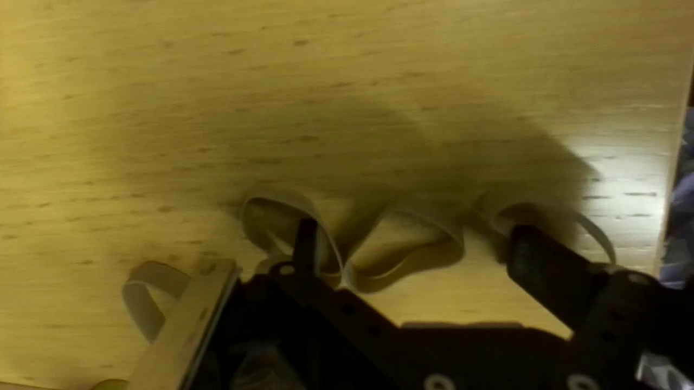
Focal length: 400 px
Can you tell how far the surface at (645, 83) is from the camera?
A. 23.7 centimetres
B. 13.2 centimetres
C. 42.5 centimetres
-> B
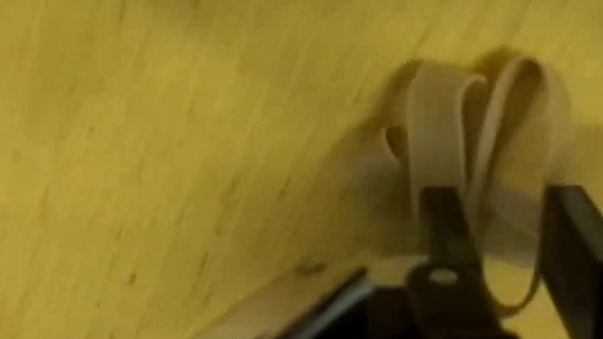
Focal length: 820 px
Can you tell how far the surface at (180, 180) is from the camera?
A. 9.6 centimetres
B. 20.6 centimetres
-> B
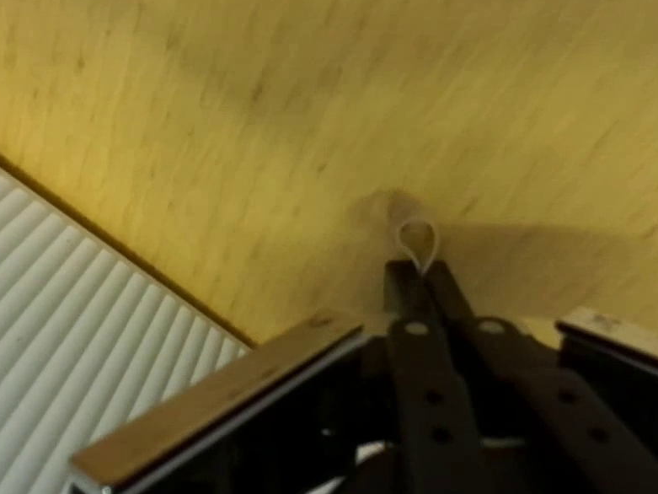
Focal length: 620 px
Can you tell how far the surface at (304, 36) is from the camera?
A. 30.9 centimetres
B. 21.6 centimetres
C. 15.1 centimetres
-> C
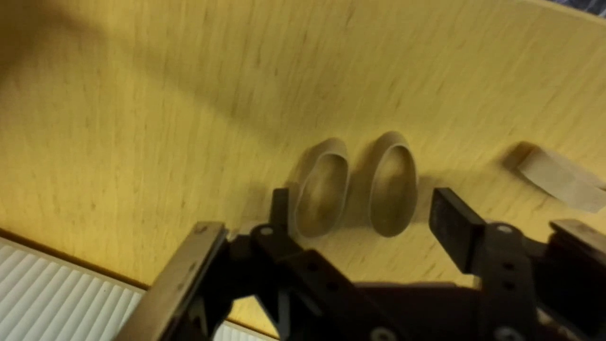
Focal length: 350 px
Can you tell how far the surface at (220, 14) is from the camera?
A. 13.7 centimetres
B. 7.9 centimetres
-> A
